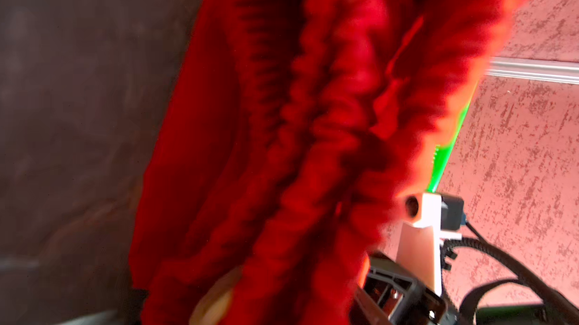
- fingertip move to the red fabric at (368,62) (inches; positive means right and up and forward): (1, 3, 0)
